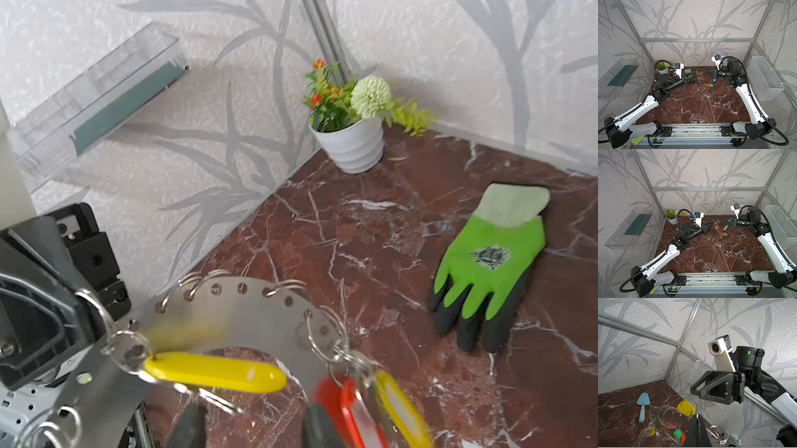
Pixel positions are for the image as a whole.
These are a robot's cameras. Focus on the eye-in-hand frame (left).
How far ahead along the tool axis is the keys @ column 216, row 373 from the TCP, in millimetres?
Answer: Approx. 34 mm.
